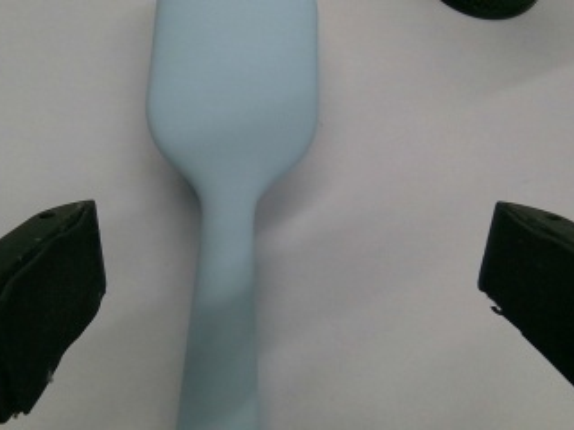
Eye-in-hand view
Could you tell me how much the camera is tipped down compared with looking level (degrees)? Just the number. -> 70
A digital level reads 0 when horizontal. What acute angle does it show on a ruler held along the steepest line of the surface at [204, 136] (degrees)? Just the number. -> 15
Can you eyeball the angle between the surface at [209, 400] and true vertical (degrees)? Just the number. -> 71
